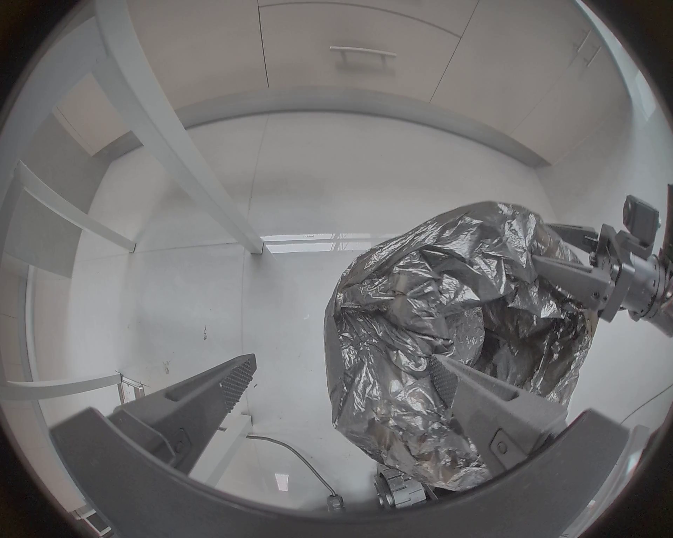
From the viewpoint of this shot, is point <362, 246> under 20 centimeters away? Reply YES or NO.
NO
